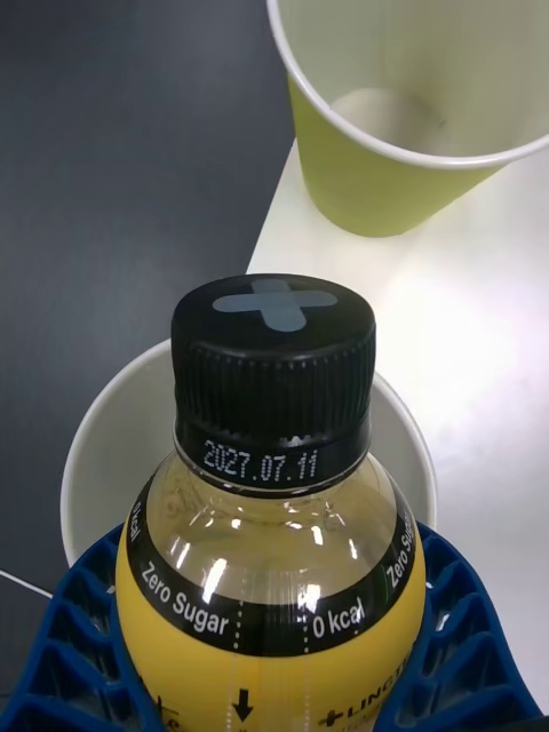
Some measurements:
the green bin seen at x=395, y=114 camera depth = 47.2 centimeters
the spot at x=492, y=221 z distance from camera = 46.7 centimeters
depth at the spot at x=470, y=555 = 46.8 centimeters
depth to the spot at x=149, y=96 = 49.2 centimeters
the spot at x=467, y=117 depth value = 41.3 centimeters
point-to-point distance the green bin seen at x=395, y=114–the spot at x=149, y=96 = 26.8 centimeters
the spot at x=184, y=223 depth (from camera) = 48.8 centimeters
the spot at x=42, y=243 camera distance = 49.9 centimeters
